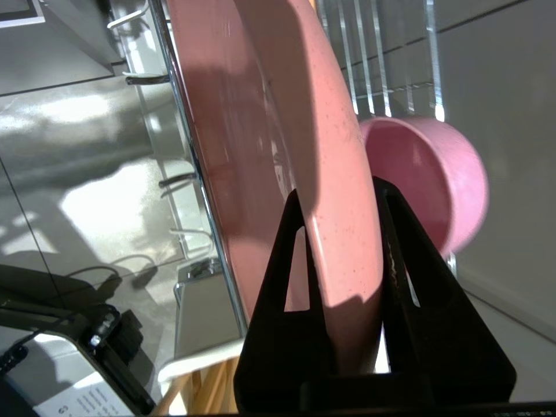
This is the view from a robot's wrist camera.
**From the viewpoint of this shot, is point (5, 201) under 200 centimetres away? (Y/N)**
Y.

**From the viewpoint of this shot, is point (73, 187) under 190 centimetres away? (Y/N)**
Y.

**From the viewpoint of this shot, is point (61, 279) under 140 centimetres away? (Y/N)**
Y.

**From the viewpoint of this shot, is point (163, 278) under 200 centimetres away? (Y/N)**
Y.

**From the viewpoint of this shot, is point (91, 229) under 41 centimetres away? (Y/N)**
N.

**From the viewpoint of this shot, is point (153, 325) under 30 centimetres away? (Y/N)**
N.

